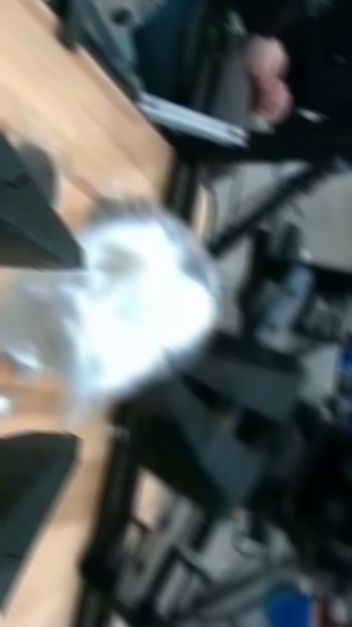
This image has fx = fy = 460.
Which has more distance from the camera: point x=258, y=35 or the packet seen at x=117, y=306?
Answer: Point x=258, y=35.
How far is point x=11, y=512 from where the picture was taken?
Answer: Approx. 2.7 in.
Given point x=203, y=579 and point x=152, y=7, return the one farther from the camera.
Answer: Point x=152, y=7.
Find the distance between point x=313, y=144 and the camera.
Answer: Approx. 22.9 in.
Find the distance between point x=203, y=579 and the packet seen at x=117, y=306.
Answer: Approx. 5.4 in.
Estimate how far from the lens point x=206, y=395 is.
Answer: Approx. 7.0 in.
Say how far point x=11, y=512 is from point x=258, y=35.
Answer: Approx. 32.0 in.
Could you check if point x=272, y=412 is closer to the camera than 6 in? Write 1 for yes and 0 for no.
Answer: 0
